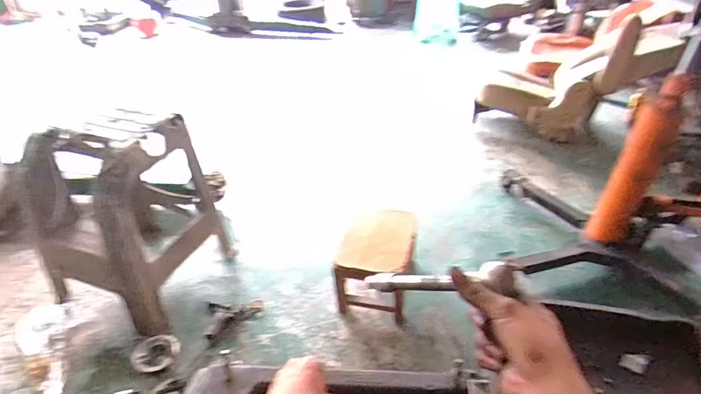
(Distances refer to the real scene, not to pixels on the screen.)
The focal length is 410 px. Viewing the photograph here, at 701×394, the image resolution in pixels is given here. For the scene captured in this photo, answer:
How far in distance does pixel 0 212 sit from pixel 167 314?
1129 millimetres

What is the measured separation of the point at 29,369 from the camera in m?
1.27

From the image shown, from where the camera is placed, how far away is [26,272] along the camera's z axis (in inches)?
64.00

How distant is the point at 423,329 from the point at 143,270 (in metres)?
0.93

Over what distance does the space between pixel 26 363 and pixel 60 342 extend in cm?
10.0

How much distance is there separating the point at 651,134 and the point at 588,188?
48.71 inches

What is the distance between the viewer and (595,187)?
2355mm

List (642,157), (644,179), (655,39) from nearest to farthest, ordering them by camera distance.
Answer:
1. (642,157)
2. (644,179)
3. (655,39)

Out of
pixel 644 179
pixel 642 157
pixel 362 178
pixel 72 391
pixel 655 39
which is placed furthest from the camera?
pixel 362 178

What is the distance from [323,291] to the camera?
1541 mm

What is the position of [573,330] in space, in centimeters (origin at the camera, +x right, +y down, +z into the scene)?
(80.4, 48.0, 146.7)

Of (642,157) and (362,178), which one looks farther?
(362,178)

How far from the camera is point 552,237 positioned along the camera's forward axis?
6.847 feet

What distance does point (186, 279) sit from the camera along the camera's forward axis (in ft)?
5.46

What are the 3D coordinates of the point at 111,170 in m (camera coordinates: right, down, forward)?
(-0.640, -0.070, 1.092)

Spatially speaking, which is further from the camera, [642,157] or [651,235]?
[651,235]

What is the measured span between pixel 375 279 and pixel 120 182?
93.2 centimetres

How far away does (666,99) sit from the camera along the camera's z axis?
123.7 cm

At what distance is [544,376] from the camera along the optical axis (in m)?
0.30

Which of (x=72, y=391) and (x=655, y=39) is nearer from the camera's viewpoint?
(x=72, y=391)

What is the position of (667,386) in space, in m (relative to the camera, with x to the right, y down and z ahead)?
(0.959, 0.573, 1.231)

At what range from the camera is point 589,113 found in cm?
244.4

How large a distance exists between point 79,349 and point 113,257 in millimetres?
397
